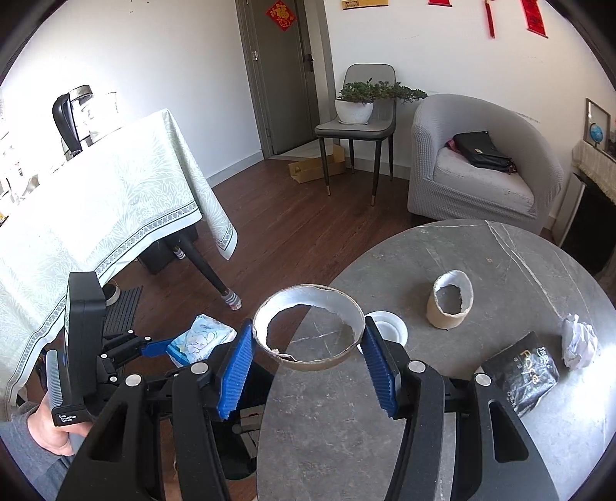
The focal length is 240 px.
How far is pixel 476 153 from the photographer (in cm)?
79.3

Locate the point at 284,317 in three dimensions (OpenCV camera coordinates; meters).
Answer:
(-0.081, 0.206, 0.822)

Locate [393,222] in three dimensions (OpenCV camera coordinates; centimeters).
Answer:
(44.3, -19.1, 115.5)

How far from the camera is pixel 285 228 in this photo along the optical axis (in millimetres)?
1231

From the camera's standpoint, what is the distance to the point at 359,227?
1.157m

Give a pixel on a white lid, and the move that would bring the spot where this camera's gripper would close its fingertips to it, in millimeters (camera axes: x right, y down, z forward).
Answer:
(389, 328), offset (64, 18, 45)

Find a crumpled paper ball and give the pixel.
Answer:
(580, 341)

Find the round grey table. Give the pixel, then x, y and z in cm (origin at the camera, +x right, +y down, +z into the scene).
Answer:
[501,270], at (21.8, 1.2, 20.0)

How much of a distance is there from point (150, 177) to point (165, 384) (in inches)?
19.93

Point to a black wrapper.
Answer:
(520,378)

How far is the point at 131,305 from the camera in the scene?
93.7cm

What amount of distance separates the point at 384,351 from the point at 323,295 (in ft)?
0.216

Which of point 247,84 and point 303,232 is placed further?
point 247,84

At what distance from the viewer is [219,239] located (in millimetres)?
597

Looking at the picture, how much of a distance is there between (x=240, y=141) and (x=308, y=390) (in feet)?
7.294

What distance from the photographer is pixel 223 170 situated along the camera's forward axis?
1911 mm

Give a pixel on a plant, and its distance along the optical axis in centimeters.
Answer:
(358,116), 111.8 centimeters

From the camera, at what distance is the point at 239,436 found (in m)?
0.502

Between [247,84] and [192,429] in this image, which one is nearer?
[192,429]

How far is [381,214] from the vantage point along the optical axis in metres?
1.226

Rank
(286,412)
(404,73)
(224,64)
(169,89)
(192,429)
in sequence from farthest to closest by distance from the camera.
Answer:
(224,64), (169,89), (404,73), (286,412), (192,429)

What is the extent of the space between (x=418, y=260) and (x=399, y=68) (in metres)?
1.491

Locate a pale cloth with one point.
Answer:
[96,200]
